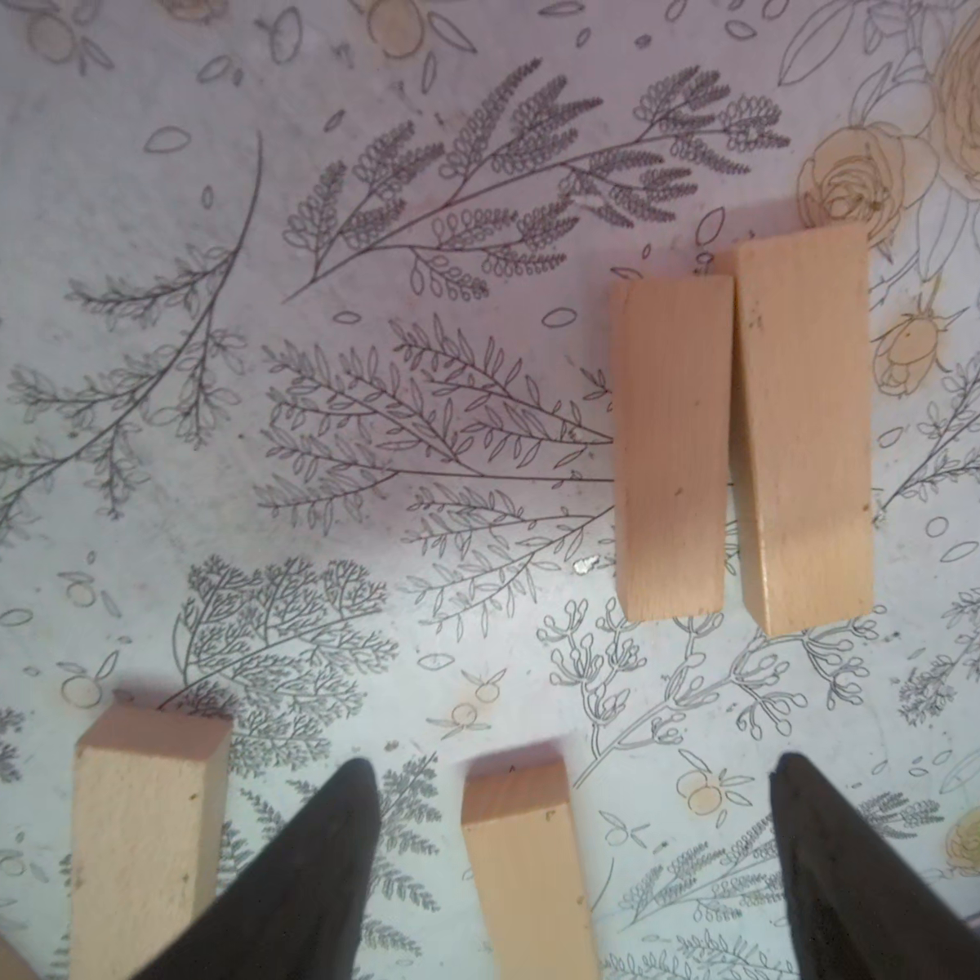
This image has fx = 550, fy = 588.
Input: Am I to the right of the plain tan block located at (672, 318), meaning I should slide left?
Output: no
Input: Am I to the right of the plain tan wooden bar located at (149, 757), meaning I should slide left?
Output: yes
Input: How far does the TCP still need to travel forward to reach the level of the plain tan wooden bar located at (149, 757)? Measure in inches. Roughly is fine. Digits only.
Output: 1
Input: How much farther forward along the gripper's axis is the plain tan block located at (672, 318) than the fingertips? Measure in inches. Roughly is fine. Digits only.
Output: 2
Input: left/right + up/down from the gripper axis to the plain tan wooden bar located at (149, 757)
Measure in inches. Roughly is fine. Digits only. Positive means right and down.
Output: [-4, 1]
